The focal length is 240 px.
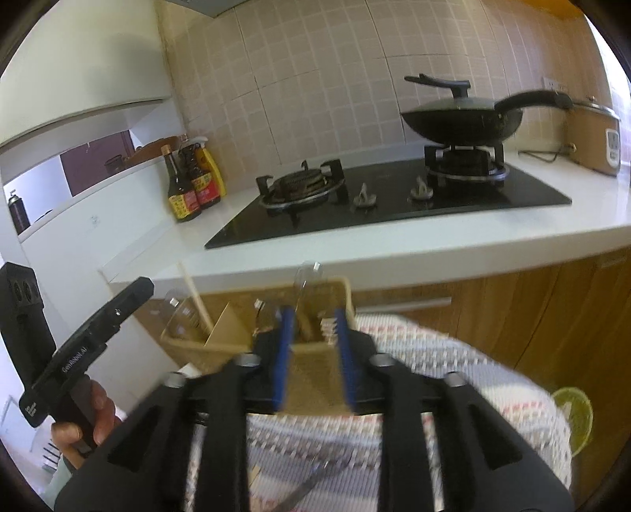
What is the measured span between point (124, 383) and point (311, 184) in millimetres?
752

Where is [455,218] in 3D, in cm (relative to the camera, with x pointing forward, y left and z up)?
(30.3, -20.2, 5.4)

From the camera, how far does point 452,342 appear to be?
25.0 centimetres

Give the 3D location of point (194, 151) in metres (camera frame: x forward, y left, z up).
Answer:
(0.722, 0.425, 0.372)

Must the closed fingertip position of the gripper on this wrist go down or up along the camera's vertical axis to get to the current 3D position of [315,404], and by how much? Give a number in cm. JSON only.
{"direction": "down", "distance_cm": 11.6}

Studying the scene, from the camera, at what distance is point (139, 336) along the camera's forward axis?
0.549 meters

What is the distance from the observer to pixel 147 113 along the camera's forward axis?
72.3cm

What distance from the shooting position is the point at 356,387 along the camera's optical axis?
6.9 centimetres

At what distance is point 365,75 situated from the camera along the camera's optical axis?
0.605 metres

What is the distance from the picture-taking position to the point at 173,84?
682 millimetres

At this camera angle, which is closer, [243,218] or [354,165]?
[243,218]

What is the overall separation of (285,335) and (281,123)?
822 millimetres

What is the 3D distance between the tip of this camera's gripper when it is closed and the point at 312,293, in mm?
78

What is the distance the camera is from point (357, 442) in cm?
19.2

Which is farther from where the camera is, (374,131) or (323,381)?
(374,131)

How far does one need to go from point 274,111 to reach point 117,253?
0.681m

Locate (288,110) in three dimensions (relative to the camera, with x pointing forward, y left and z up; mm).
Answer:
(715, 91, 497)

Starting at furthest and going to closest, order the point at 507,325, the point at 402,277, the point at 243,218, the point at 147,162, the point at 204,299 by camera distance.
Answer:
the point at 147,162 → the point at 243,218 → the point at 507,325 → the point at 402,277 → the point at 204,299

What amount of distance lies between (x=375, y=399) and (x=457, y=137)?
0.502 m

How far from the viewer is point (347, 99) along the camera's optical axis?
663 mm

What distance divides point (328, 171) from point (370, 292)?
36.7 centimetres

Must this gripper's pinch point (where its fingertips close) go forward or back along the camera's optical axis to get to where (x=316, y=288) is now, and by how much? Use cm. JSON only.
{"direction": "forward", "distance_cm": 7.6}

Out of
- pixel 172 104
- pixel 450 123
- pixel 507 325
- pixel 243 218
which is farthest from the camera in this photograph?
pixel 172 104

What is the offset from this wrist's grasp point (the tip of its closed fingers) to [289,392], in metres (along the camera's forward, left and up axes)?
(0.071, 0.025, -0.091)

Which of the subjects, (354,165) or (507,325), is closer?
(507,325)

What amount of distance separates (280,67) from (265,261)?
710mm

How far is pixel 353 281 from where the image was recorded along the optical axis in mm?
303
